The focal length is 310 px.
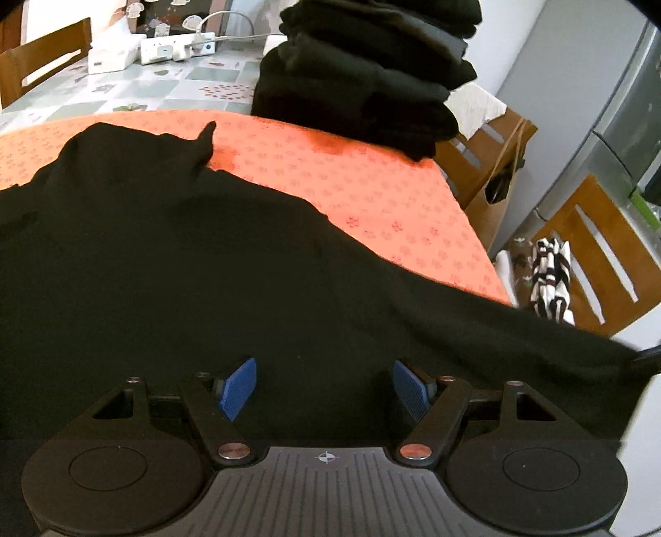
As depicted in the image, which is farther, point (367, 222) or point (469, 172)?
point (469, 172)

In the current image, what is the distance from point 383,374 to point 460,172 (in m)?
0.921

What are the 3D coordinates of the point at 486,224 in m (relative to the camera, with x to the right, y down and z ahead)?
(0.433, -0.175, 0.747)

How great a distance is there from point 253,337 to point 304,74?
0.305 m

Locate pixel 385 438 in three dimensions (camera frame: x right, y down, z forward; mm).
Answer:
(32, 81, 153)

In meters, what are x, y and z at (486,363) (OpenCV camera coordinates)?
(0.104, 0.048, 0.178)

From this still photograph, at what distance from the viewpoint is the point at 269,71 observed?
33.3cm

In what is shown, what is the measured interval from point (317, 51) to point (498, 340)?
13.22 inches

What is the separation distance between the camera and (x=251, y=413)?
5.59 inches

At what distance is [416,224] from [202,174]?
0.207m

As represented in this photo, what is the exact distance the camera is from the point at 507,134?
0.712m

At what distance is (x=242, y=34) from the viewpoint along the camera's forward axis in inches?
25.13

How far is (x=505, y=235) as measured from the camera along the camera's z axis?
1026 millimetres

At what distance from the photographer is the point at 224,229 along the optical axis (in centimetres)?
19.9

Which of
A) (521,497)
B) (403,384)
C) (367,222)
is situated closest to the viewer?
(521,497)

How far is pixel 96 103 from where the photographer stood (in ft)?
1.020

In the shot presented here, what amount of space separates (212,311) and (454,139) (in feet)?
3.368

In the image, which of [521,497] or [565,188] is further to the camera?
[565,188]

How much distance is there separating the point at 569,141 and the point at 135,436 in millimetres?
1209

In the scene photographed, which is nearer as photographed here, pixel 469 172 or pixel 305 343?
pixel 305 343

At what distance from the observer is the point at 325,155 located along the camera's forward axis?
1.099 feet

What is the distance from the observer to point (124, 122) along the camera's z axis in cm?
28.2

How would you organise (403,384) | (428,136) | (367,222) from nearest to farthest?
1. (403,384)
2. (367,222)
3. (428,136)
